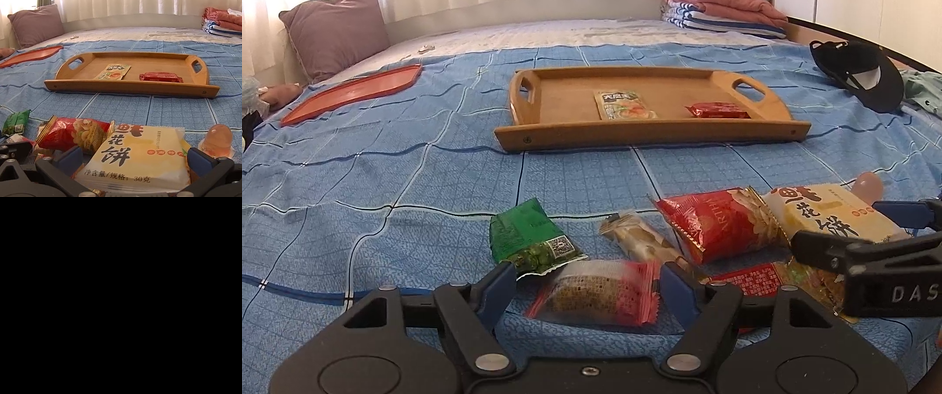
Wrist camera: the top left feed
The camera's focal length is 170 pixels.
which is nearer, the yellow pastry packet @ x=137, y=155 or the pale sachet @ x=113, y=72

yellow pastry packet

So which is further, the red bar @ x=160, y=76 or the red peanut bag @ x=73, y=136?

red bar

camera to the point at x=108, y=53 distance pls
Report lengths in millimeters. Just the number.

546

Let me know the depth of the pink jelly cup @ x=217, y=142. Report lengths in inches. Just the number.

6.4

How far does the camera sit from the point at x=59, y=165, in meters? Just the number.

0.093

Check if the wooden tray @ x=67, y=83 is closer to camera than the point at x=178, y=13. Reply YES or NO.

YES

